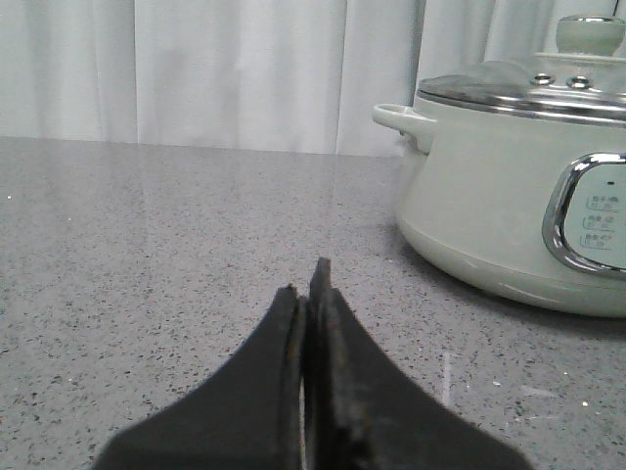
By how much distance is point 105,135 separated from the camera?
29.75 inches

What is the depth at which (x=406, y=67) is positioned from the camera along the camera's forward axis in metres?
0.743

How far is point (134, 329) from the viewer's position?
0.287 meters

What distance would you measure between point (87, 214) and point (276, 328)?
0.420 m

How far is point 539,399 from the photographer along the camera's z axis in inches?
9.74

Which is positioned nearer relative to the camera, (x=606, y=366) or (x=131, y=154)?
(x=606, y=366)

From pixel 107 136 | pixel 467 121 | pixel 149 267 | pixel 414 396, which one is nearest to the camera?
pixel 414 396

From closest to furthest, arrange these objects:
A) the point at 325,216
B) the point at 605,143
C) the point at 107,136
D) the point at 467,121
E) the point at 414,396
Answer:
the point at 414,396 < the point at 605,143 < the point at 467,121 < the point at 325,216 < the point at 107,136

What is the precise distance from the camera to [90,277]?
0.344 metres

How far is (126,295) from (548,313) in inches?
11.26

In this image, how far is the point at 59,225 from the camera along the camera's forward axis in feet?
1.417

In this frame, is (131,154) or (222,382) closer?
(222,382)

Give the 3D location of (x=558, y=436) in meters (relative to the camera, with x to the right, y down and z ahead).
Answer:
(0.113, 0.103, 0.223)

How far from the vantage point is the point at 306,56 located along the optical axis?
0.728 m

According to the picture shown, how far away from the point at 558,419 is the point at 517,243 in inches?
4.20

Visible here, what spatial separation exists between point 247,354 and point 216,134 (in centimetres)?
71.2

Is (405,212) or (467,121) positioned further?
(405,212)

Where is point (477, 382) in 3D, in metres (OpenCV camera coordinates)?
(0.087, 0.090, 0.257)

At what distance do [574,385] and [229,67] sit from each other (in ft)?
2.053

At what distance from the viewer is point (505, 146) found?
0.298 meters

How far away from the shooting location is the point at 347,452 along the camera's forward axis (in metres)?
0.062

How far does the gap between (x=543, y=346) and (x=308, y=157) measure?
1.687 ft

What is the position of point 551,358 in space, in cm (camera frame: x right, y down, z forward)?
(13.8, 8.4, 28.1)
